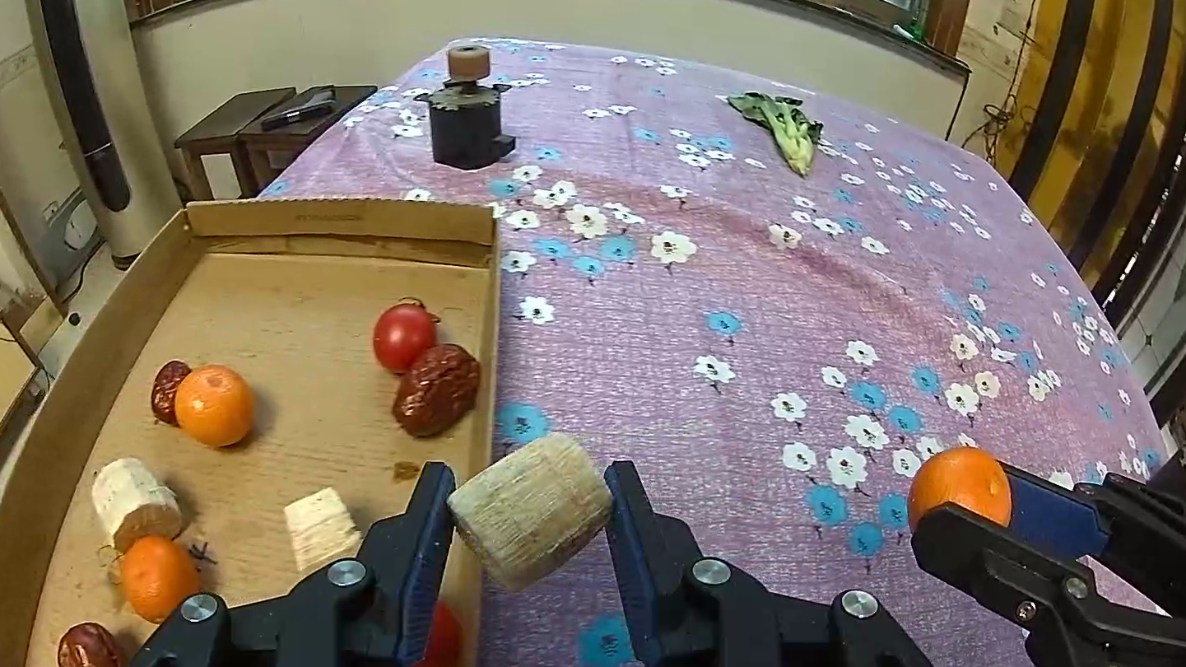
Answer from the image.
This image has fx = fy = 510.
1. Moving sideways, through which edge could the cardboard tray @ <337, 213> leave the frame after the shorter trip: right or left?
Left
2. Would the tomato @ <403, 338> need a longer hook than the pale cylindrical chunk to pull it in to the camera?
Yes
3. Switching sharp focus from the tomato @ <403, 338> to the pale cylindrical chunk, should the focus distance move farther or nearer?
Nearer
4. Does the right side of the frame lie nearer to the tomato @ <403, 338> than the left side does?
No
